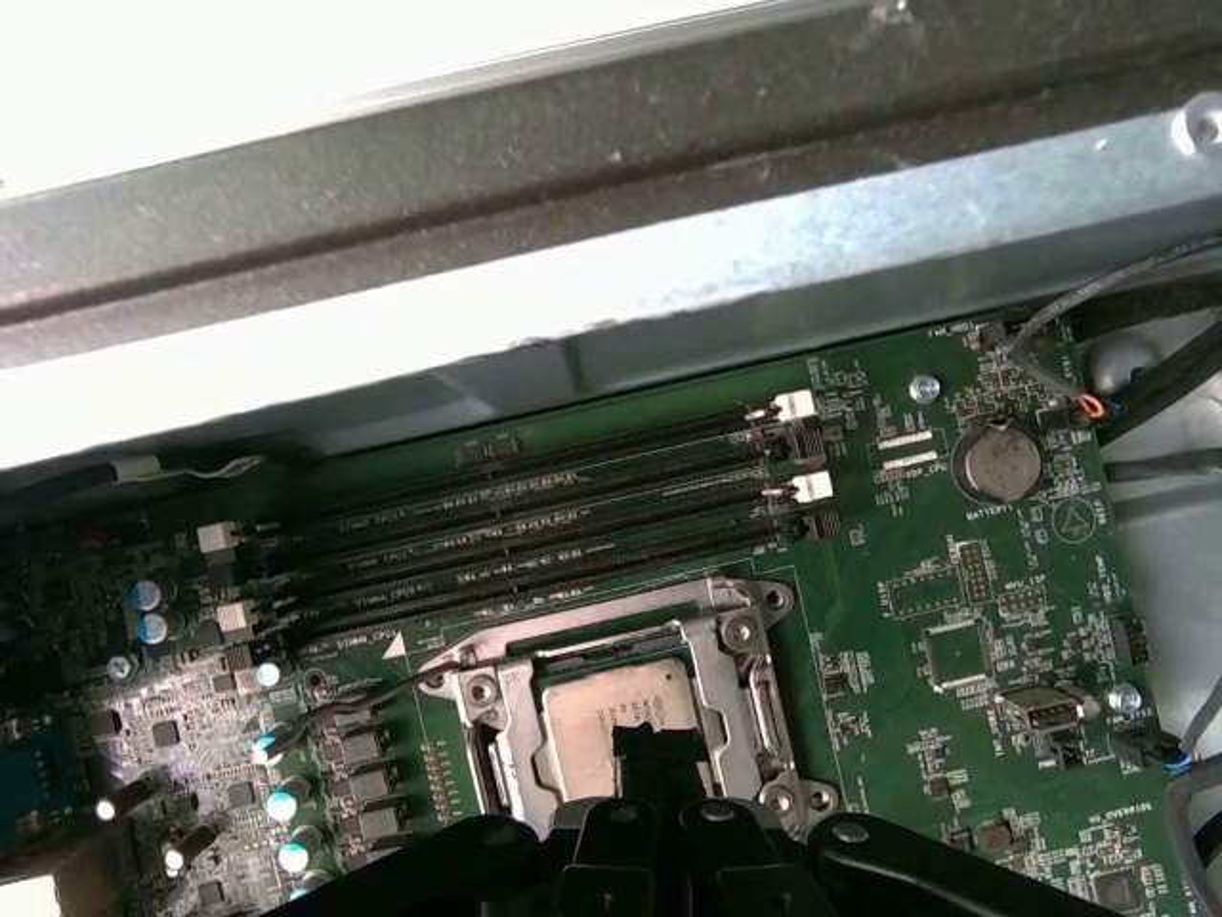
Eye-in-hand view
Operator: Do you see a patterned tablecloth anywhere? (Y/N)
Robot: N
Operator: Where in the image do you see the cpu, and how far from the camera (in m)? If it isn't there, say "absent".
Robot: (611, 713), 0.195 m
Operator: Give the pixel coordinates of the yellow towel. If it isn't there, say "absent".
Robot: absent
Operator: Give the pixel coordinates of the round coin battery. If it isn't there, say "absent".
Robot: (997, 461)
